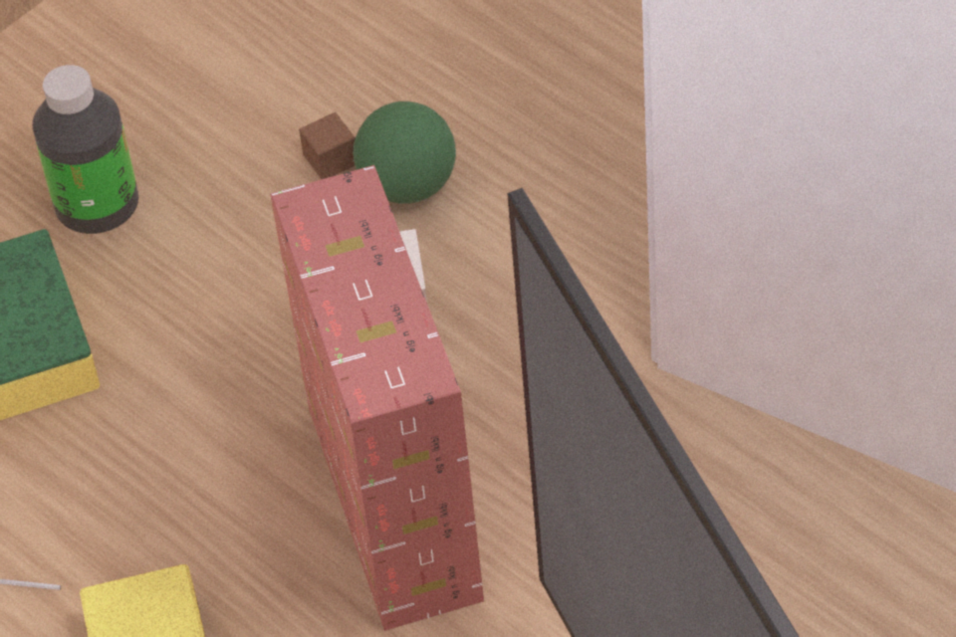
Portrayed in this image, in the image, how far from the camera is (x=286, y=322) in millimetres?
1883

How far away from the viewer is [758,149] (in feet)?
5.349

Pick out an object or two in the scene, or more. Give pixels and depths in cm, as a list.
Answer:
- box (380, 396): 158.1 cm
- ball (406, 150): 188.8 cm

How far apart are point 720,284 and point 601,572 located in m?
0.289

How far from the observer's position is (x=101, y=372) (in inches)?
73.52

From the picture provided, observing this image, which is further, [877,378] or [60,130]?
[60,130]

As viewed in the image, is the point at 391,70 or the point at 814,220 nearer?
the point at 814,220

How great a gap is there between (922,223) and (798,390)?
0.207 metres

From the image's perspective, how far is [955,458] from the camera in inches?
68.77

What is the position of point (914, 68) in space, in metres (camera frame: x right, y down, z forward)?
(0.223, -0.128, 1.514)

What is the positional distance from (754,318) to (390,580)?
26.6 cm

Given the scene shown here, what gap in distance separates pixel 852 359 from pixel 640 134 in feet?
0.976

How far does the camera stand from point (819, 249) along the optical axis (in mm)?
1668

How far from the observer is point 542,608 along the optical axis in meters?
1.739

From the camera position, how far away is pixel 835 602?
1.729 m

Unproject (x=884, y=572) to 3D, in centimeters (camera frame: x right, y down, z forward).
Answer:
(23.9, 14.9, 174.0)

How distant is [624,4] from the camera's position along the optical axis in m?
2.037

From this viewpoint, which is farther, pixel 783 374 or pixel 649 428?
pixel 783 374
